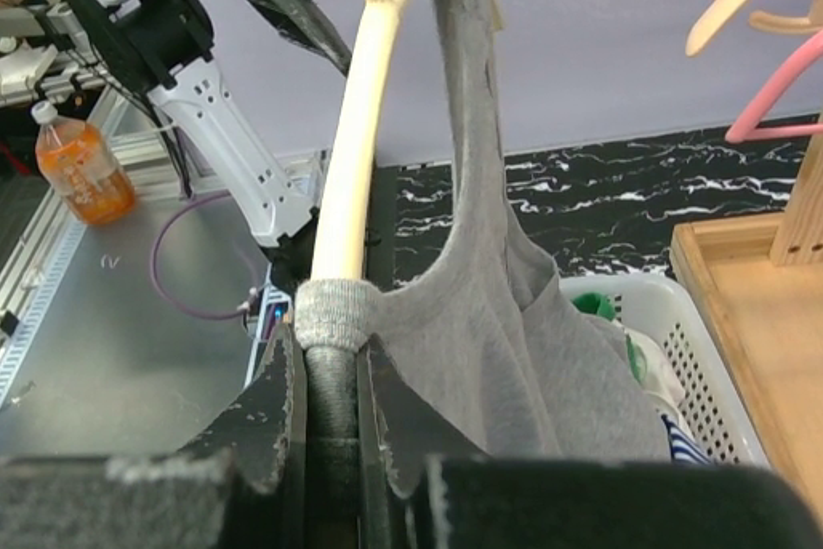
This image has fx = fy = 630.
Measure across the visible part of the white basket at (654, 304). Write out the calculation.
Actual size ≈ 17.6 cm
Edges: (610, 276), (758, 440)
Size in the image = √((758 − 610)² + (440 − 276)²) = 221 px
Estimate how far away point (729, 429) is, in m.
0.47
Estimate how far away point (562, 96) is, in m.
0.89
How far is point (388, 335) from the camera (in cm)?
14.2
